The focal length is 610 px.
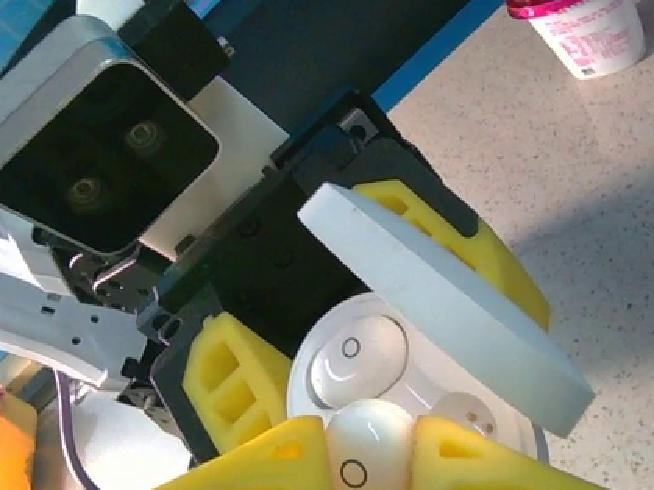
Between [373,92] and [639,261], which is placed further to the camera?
[373,92]

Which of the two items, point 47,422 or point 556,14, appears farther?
point 47,422

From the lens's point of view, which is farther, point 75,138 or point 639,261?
point 639,261

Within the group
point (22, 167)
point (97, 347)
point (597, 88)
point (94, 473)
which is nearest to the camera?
point (22, 167)

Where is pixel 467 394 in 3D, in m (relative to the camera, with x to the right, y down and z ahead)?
(0.027, 0.028, 0.116)

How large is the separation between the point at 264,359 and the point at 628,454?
0.279 meters

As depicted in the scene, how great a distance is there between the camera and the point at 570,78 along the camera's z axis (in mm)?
526

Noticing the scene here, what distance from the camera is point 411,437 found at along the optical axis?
0.085m

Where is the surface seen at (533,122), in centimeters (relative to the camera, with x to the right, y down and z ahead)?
(18.3, -10.9, 52.8)

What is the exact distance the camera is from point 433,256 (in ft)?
0.352

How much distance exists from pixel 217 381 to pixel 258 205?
5.1cm

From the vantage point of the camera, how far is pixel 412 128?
2.107 ft

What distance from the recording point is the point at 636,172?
16.95 inches

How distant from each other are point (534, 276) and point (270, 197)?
316 mm

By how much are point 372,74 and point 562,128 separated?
307mm

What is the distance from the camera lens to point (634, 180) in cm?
42.8

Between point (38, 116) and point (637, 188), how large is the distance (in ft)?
1.330

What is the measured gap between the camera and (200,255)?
0.181m

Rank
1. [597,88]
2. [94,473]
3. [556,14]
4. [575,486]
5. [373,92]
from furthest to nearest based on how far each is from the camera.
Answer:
[373,92], [94,473], [597,88], [556,14], [575,486]

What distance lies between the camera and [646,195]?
16.32 inches

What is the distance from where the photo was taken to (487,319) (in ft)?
0.316

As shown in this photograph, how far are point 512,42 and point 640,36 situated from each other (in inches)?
6.23

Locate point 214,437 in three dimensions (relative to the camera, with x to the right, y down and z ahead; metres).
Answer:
(-0.026, 0.044, 0.144)
